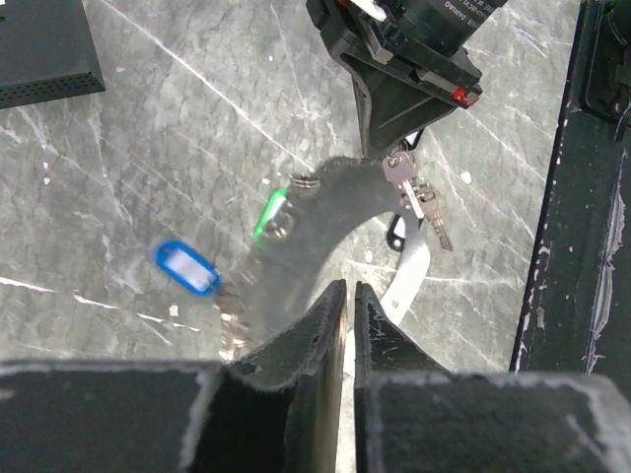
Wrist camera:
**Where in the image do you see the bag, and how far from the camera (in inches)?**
I can't tell, because I don't see any bag.

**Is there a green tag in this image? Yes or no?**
yes

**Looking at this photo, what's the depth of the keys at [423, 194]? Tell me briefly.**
Depth: 13.5 inches.

